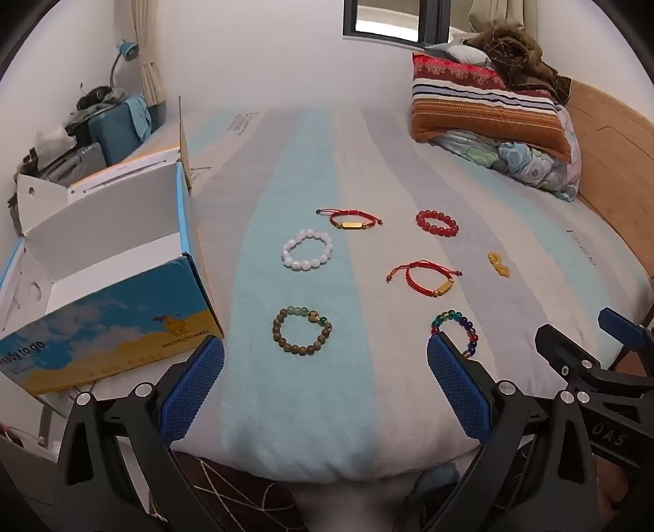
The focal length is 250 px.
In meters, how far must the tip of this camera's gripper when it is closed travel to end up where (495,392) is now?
0.09

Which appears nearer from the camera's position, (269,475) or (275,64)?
(269,475)

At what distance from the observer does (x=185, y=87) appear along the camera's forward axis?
0.93 m

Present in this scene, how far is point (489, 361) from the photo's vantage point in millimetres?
232

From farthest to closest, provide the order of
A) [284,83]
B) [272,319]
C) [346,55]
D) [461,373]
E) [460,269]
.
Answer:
[284,83], [346,55], [460,269], [272,319], [461,373]

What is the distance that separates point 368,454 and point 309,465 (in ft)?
0.18

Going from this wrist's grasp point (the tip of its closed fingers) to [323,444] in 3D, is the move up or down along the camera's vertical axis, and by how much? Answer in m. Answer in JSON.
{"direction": "down", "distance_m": 0.122}

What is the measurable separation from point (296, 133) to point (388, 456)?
3.032ft

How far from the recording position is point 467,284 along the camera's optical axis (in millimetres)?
315

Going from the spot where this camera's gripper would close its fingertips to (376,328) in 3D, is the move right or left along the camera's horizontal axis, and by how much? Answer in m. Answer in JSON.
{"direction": "right", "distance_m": 0.056}

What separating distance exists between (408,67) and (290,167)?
3.206ft

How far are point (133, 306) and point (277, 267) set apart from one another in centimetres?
18.9

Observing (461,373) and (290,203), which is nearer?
(461,373)

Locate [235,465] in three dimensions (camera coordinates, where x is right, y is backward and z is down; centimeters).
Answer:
(-8.7, -17.8, 19.0)

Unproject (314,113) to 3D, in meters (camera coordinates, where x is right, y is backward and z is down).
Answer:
(-0.047, -1.004, -0.721)

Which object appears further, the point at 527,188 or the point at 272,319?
the point at 527,188

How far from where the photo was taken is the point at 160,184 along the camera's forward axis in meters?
0.30

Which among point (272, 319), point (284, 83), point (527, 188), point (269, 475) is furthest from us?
point (284, 83)

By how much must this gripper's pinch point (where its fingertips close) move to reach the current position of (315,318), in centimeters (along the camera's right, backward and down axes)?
(-1.0, -13.8, 1.9)

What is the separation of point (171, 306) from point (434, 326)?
0.27 metres

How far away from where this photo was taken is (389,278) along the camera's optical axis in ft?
1.02

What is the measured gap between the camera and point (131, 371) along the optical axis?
19.9 cm

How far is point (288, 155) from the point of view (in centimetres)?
64.3

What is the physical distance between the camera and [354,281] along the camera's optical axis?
310mm

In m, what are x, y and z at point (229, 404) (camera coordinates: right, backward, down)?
(-0.090, -0.201, 0.127)

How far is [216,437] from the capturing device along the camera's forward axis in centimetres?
18.0

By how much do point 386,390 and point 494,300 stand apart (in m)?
0.21
